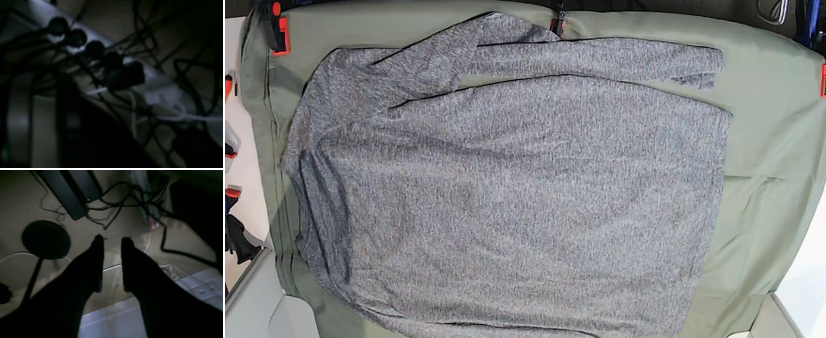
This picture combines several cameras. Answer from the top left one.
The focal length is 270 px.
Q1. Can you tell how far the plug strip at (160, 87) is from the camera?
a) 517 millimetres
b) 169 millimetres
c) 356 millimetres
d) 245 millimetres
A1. a

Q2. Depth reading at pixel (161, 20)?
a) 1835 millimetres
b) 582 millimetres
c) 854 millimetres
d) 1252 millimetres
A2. b

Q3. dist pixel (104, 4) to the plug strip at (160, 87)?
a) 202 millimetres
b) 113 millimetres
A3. a

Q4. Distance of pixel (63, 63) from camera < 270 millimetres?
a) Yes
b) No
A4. b

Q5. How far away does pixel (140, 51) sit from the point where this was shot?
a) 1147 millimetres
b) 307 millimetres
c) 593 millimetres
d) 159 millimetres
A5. c

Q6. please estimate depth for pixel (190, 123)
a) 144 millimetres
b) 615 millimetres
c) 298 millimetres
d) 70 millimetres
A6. b

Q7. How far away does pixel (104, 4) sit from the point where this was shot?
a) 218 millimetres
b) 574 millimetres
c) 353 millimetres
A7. b

